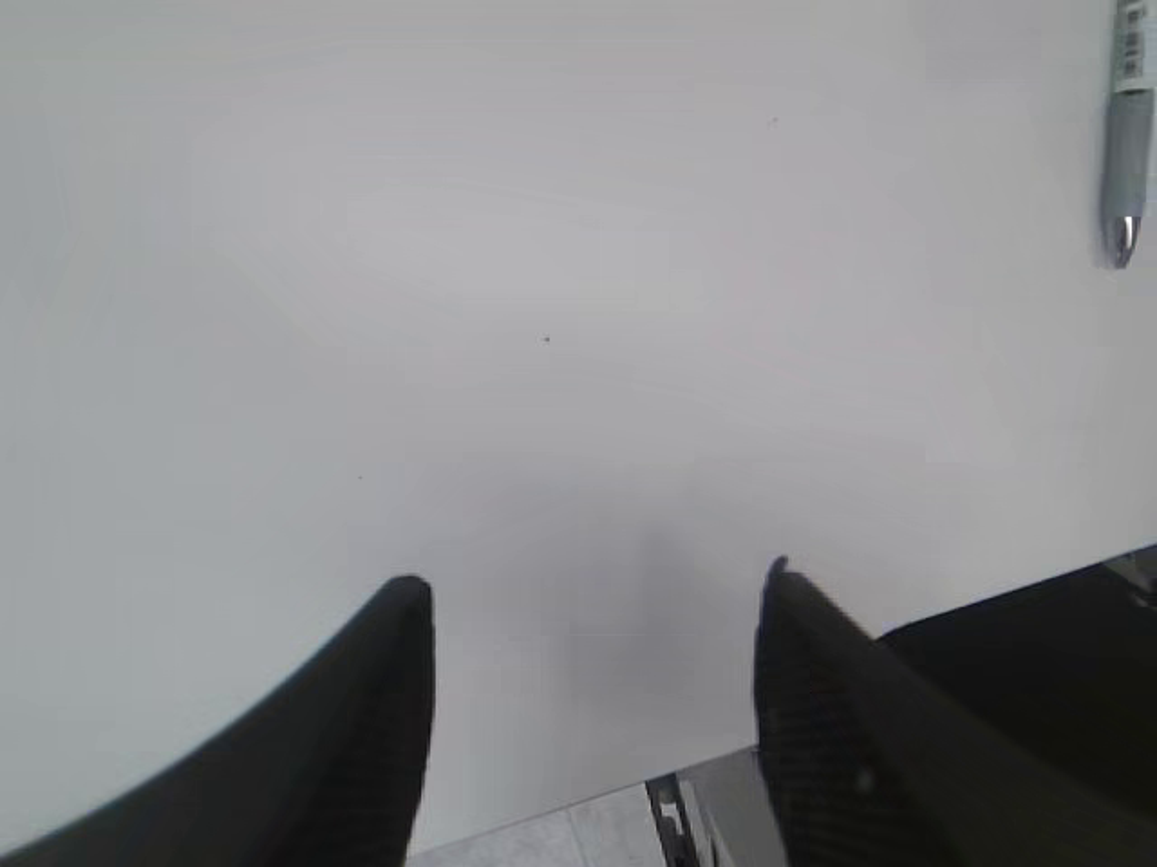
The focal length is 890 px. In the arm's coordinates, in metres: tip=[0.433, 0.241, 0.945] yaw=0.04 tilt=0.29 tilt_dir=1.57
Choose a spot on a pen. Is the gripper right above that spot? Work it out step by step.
Pen: at (1130, 107)
Where the gripper would land: (582, 454)
Error right in the picture ≈ 0.176 m
Error up in the picture ≈ 0.114 m
Picture right, in the arm's axes = (cos(yaw), sin(yaw)) = (cos(0.04), sin(0.04)) = (0.999, 0.040)
Picture up, in the arm's axes = (-sin(yaw), cos(yaw)) = (-0.040, 0.999)
Move = error right · picture right + error up · picture up = 0.176 · (0.999, 0.040) + 0.114 · (-0.040, 0.999) = (0.171, 0.121) m
New position = tip + move = (0.433, 0.241) + (0.171, 0.121) = (0.604, 0.362) m
Distance to move = √(0.171² + 0.121²) = 0.209 m
Lined up (within 0.02 m)? 0.209 ≥ 0.02, so no
